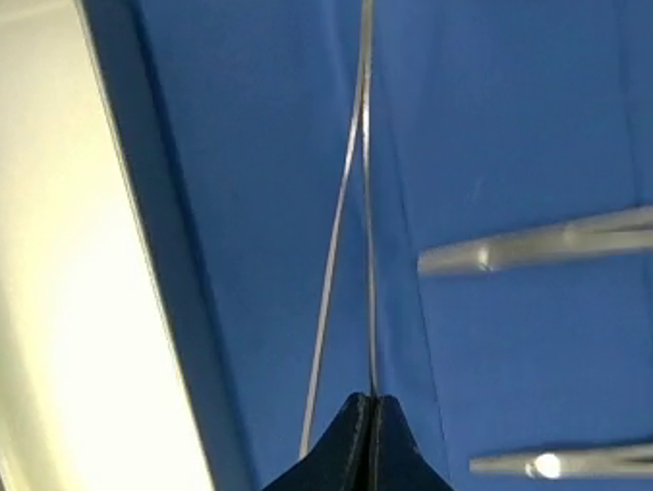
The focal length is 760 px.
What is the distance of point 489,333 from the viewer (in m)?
0.221

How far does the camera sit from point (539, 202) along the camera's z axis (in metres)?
0.213

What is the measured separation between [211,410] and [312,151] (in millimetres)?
84

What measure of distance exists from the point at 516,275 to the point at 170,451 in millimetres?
127

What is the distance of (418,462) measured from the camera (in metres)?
0.103

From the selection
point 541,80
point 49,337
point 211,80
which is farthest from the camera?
point 49,337

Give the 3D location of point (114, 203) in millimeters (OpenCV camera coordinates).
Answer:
(-64, -12, 241)

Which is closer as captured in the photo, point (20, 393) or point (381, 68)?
point (381, 68)

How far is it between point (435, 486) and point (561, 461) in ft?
0.474

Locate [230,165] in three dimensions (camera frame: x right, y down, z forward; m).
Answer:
(-0.028, -0.023, 0.231)

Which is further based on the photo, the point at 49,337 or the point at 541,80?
the point at 49,337

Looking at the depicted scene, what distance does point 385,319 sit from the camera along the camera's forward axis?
0.748ft

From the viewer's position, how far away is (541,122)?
21.0 centimetres

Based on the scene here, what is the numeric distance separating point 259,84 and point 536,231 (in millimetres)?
90

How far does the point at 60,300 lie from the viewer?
0.251m

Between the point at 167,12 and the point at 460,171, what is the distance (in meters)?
0.095

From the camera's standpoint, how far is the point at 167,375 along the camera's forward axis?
247 millimetres

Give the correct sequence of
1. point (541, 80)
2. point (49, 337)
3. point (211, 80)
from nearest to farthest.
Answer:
point (541, 80)
point (211, 80)
point (49, 337)

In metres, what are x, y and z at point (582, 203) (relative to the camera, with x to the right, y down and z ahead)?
(0.073, -0.012, 0.210)

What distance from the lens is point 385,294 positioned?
0.744ft

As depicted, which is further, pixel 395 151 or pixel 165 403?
pixel 165 403

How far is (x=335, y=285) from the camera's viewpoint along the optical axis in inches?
9.04

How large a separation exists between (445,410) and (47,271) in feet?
0.438
